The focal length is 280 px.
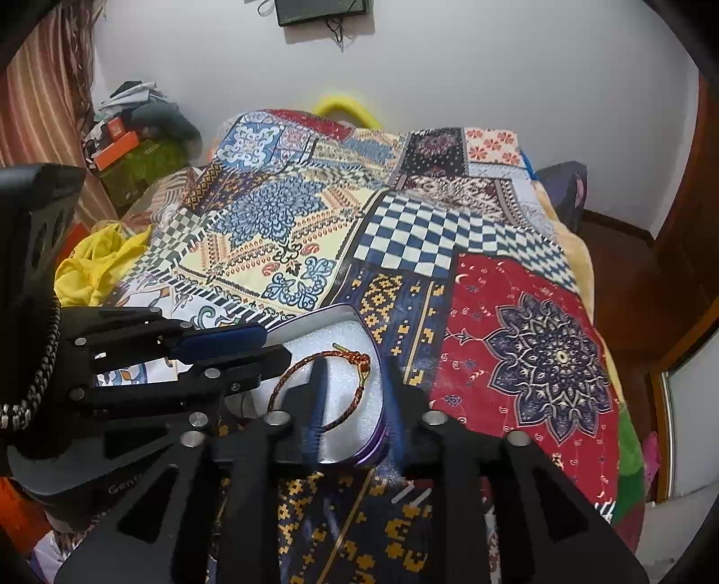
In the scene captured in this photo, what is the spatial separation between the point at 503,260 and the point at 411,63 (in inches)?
45.69

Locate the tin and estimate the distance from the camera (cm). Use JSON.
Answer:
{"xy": [333, 317], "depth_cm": 17.6}

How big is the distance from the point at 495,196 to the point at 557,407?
39.2 cm

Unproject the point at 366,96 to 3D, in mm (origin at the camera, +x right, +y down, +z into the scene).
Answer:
(72, -921, 1032)

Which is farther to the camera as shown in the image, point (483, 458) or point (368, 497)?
point (368, 497)

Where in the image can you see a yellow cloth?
(97,265)

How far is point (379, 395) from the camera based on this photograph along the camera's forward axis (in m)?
0.13

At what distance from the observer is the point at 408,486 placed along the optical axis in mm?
121

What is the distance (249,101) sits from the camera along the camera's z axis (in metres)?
1.12

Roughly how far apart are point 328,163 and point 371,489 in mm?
500

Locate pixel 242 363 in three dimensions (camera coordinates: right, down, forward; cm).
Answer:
(-5.1, 3.1, 12.1)

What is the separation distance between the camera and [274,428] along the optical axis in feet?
0.25

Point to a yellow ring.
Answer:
[344, 106]

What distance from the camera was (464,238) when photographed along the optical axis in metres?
0.26

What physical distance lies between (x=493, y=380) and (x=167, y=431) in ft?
0.56

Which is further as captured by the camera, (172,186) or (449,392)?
(172,186)

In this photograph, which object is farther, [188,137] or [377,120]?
[188,137]

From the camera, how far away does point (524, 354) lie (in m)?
0.16

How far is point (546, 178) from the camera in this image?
943 mm

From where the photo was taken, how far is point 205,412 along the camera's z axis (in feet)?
0.28
